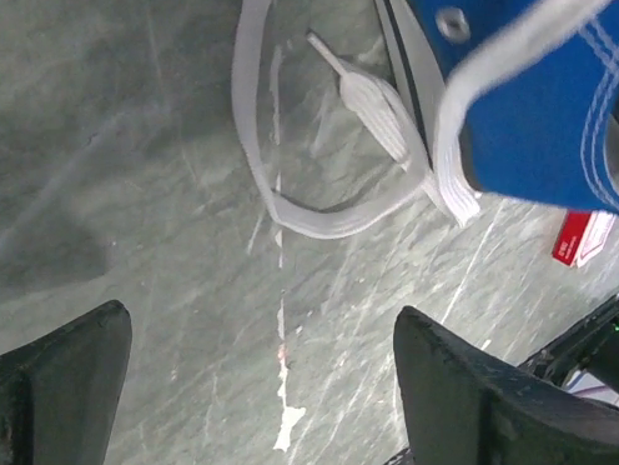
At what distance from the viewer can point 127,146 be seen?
140 millimetres

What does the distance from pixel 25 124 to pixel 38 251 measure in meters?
0.04

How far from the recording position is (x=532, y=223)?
325 millimetres

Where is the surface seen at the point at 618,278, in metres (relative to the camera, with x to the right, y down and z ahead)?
(0.285, 0.043, 0.510)

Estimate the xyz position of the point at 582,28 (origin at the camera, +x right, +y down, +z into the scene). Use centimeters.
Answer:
(6.4, -4.8, 13.1)

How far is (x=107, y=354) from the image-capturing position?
0.13 metres

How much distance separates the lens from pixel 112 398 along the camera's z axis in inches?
5.21

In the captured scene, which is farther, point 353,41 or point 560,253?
point 560,253

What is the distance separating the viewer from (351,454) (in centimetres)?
34.5

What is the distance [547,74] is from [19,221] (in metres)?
0.14

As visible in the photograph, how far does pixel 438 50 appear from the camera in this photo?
0.539 feet

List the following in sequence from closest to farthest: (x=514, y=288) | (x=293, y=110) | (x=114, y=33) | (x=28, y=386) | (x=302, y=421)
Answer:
(x=28, y=386) → (x=114, y=33) → (x=293, y=110) → (x=302, y=421) → (x=514, y=288)

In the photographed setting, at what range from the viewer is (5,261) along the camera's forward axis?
0.443 ft

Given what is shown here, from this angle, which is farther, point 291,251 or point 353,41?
point 291,251

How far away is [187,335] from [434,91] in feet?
0.39

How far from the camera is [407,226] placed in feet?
0.80

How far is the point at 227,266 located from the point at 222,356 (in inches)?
1.78

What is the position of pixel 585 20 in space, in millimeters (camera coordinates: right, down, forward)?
(64, -49, 129)

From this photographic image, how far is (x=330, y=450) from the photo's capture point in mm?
322

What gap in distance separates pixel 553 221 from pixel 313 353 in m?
0.19

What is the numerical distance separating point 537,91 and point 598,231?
244mm

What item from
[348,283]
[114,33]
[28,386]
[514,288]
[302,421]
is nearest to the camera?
[28,386]

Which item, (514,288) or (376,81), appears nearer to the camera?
(376,81)
